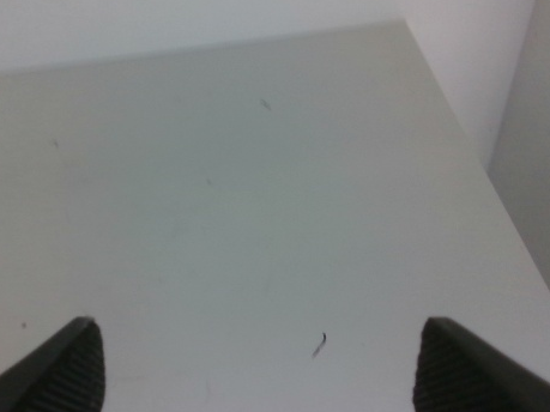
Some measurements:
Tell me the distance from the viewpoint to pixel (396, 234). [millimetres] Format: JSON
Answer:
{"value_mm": 420}
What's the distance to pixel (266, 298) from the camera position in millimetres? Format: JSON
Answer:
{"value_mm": 381}
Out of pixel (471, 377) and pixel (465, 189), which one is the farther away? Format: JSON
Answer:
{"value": "pixel (465, 189)"}
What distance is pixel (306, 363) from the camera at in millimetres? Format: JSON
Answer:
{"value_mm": 346}
